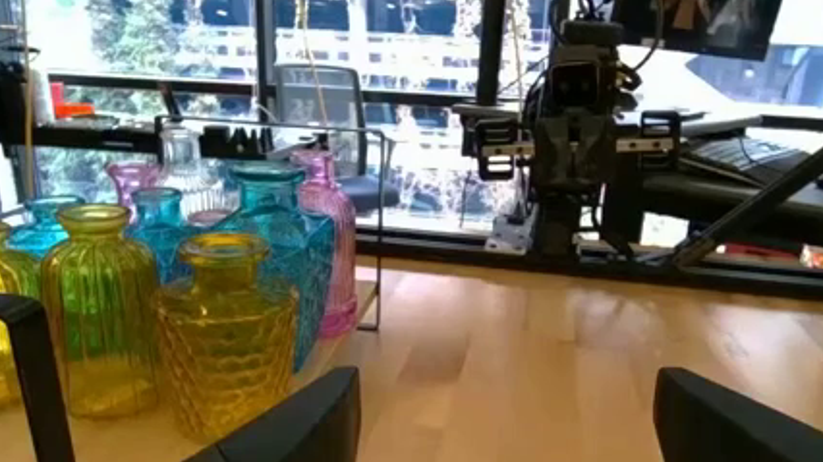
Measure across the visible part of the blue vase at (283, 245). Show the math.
Real size ≈ 11.0 cm
Edges: (237, 163), (323, 314)
Apparent size = √((323 - 237)² + (314 - 163)²) = 174 px
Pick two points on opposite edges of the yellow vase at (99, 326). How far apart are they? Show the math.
Real size ≈ 11.5 cm
Edges: (99, 205), (99, 416)
Apparent size = 416 - 205 = 211 px
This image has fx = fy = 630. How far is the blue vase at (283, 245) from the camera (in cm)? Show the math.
Distance = focal length · real size / apparent size = 630 · 11.0 / 174 = 39.8 cm
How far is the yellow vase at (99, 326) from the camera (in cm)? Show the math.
Distance = focal length · real size / apparent size = 630 · 11.5 / 211 = 34.3 cm
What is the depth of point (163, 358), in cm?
34.2
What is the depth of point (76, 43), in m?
3.138
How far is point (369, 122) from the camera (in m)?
3.238
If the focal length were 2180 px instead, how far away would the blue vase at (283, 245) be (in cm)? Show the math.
Distance = focal length · real size / apparent size = 2180 · 11.0 / 174 = 137.8 cm
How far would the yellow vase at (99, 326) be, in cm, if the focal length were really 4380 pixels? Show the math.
Distance = focal length · real size / apparent size = 4380 · 11.5 / 211 = 238.7 cm
